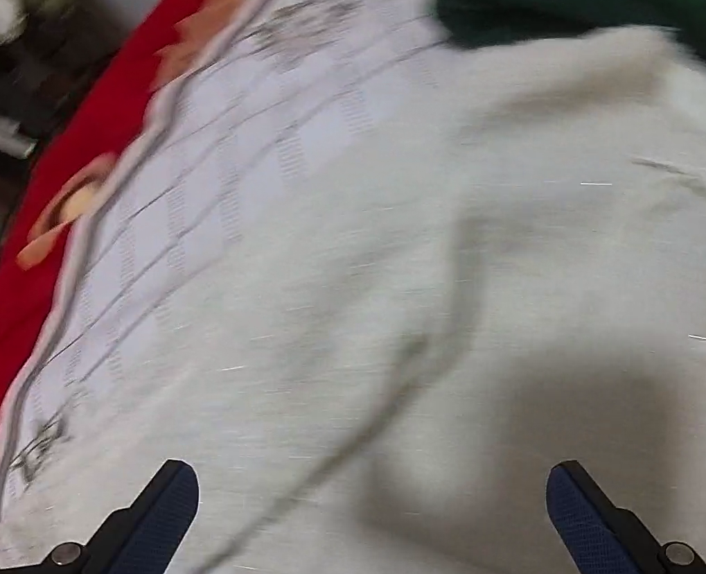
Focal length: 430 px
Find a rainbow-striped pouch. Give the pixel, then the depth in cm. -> Not in this picture
